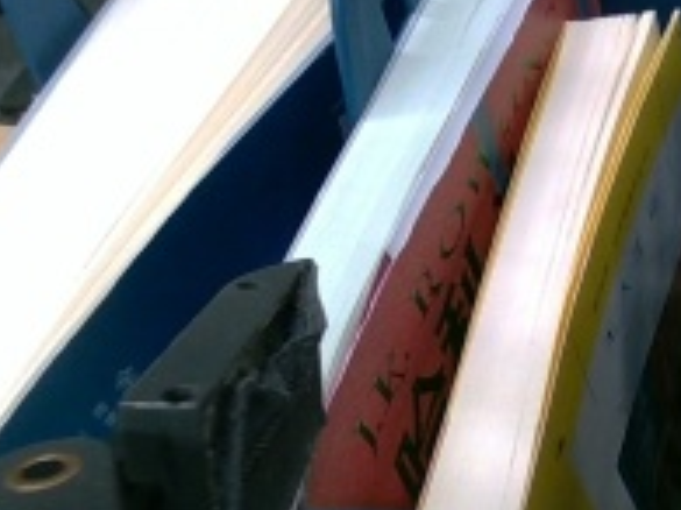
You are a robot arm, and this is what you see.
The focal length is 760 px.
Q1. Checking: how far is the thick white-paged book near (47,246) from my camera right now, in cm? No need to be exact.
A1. 15

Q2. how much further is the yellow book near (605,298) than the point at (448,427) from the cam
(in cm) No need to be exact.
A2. 2

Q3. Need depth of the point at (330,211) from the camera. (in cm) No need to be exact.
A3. 14

